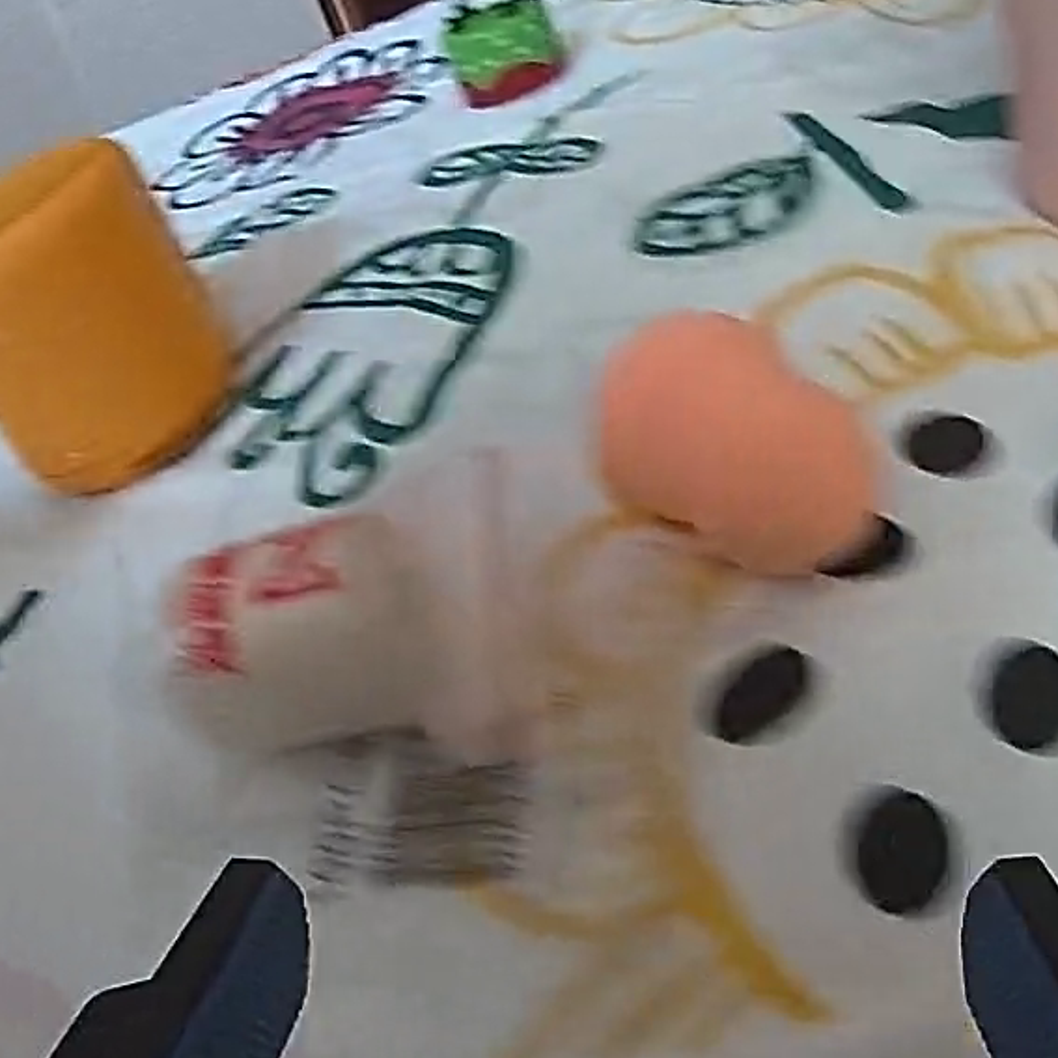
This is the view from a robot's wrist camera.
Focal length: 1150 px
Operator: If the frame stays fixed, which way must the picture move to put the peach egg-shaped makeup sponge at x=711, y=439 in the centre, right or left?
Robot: Left
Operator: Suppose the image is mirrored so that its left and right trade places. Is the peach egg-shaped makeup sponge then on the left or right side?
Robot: Left
